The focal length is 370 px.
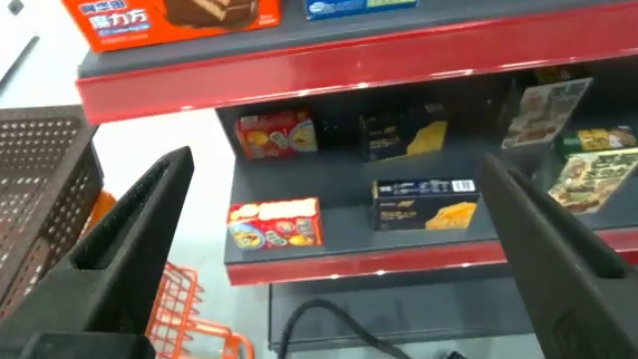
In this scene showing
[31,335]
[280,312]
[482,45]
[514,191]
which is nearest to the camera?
[31,335]

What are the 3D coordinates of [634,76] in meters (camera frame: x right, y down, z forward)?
(0.594, -0.195, 0.708)

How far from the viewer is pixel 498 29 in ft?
0.956

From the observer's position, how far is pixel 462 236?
24.81 inches

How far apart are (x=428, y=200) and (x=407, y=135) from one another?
0.156m

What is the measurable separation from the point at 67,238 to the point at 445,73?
386 mm

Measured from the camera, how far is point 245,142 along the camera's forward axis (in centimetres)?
74.3

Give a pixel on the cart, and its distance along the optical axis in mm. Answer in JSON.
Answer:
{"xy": [16, 202], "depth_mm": 431}

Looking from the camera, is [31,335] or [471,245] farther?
[471,245]

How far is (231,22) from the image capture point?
0.318 meters

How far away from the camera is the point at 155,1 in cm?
30.2

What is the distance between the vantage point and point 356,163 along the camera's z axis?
2.380ft

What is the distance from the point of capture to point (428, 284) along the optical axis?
1.009 metres

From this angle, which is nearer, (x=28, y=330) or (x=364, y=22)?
(x=28, y=330)

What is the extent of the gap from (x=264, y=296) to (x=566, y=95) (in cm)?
86.3

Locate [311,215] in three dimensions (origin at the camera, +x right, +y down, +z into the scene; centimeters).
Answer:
(-1.4, 6.0, 60.4)

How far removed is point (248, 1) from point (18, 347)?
0.304 metres

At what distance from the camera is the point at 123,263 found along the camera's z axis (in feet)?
0.258
